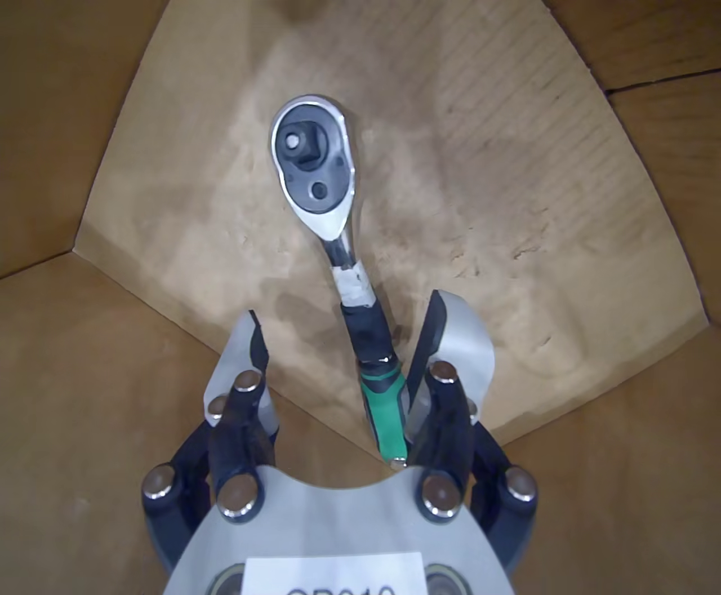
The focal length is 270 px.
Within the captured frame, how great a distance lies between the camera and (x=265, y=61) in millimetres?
105

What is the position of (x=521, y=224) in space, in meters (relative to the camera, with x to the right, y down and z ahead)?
(0.080, -0.033, 0.123)

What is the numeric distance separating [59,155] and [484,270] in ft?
0.69

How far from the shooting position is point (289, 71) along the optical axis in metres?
0.11

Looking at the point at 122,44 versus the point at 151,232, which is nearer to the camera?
the point at 122,44

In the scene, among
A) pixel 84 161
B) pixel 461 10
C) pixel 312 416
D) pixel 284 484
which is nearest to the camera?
pixel 284 484

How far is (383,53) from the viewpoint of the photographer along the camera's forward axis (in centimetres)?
10.0

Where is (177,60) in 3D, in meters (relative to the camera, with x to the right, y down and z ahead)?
(-0.074, -0.102, 0.107)

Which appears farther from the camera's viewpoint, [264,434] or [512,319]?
[512,319]

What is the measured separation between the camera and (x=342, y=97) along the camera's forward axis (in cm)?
10.8

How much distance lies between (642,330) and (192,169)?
0.25 metres

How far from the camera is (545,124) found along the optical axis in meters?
0.10

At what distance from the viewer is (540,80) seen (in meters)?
0.10

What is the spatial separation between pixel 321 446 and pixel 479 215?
0.17 m

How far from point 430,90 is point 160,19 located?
0.385ft

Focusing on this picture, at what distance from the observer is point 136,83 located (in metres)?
0.11

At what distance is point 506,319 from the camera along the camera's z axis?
5.69 inches

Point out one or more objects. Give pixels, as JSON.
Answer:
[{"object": "ratchet", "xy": [314, 163]}]
